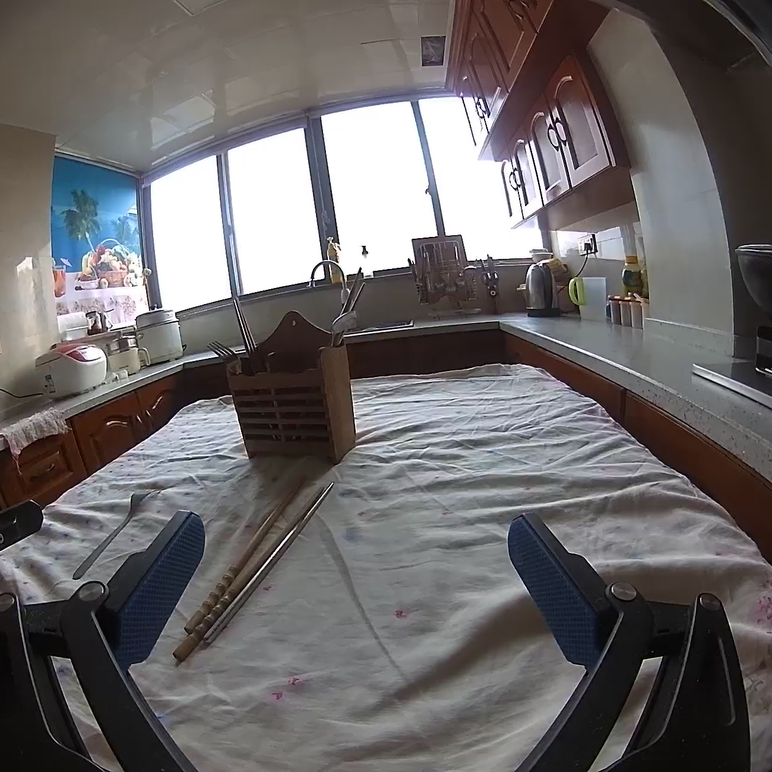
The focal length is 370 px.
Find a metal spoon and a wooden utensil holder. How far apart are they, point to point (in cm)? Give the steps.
Metal spoon: at (139, 497), depth ≈ 37.5 cm
Wooden utensil holder: at (288, 414), depth ≈ 44.9 cm
Offset in the image plane ≈ 20.1 cm
Depth offset = 44.9 − 37.5 = 7.4 cm
Total distance = √(offset in the image plane² + depth offset²) = √(20.1² + 7.4²) = 21.4 cm
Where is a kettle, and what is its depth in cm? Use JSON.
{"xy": [542, 290], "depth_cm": 130.2}
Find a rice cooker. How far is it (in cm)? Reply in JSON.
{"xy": [70, 368], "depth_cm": 115.6}
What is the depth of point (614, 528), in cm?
22.3
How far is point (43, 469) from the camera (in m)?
0.819
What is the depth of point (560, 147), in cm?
85.7
